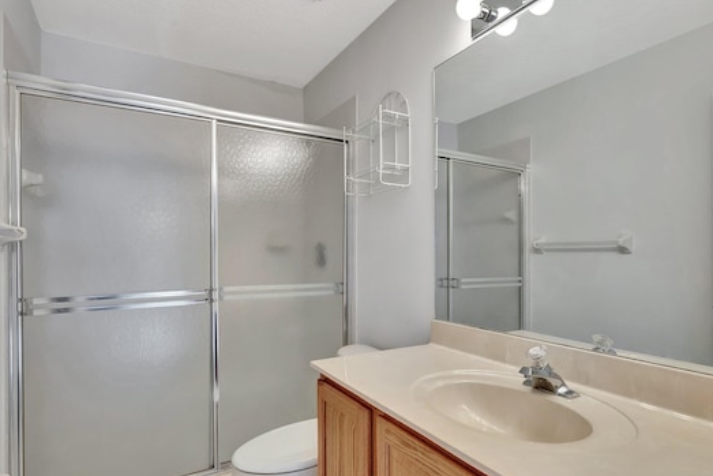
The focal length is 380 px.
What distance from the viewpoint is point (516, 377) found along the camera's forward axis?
3.55 ft

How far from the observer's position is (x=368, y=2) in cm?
188

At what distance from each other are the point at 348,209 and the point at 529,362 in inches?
55.0

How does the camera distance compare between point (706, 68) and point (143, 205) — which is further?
point (143, 205)

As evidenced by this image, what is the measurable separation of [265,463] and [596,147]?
151cm

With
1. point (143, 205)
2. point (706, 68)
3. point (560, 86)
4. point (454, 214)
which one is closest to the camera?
point (706, 68)

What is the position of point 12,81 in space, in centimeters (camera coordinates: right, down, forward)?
(-132, -60, 163)

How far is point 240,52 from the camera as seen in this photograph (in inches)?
94.9

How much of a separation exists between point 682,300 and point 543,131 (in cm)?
63

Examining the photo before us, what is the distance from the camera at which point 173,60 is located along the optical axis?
2.53 metres

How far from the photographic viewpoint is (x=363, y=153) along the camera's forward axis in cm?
217

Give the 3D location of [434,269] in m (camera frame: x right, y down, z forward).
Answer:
(0.33, 0.14, 1.60)

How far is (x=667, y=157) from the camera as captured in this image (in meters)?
0.90

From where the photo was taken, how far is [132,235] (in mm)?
1829

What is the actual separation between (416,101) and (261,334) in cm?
141

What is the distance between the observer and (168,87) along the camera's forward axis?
8.27ft

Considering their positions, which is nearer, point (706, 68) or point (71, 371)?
point (706, 68)

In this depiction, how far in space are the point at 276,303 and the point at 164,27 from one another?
62.0 inches

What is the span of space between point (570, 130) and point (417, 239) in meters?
0.75

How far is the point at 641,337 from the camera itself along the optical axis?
3.06 ft

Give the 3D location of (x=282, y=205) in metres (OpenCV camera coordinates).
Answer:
(-0.39, -0.17, 2.14)

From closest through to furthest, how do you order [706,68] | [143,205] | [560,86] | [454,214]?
[706,68]
[560,86]
[454,214]
[143,205]

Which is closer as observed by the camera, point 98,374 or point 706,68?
point 706,68
